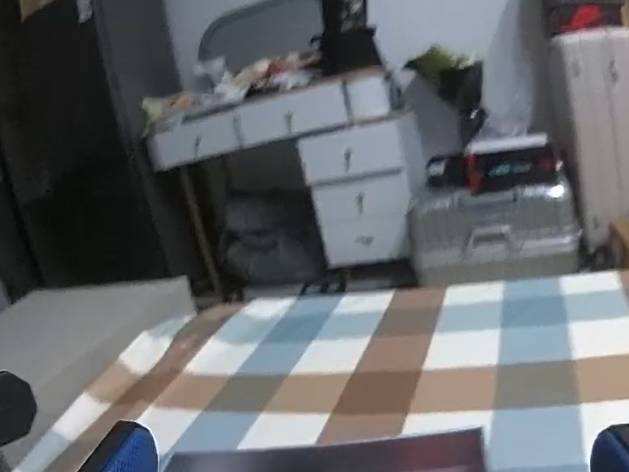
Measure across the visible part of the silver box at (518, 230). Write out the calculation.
Actual span ≈ 47.2 cm
Opposite edges: (412, 247), (578, 222)
Span in the image = √((578 - 412)² + (247 - 222)²) = 168 px
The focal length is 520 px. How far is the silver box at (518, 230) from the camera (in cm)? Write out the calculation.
Depth = focal length · actual span / span in the image = 520 · 47.2 / 168 = 146.1 cm
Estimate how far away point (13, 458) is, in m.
0.392
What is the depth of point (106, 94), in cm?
172.9
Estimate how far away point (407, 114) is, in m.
1.804
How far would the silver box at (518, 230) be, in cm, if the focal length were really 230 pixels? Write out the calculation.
Depth = focal length · actual span / span in the image = 230 · 47.2 / 168 = 64.6 cm
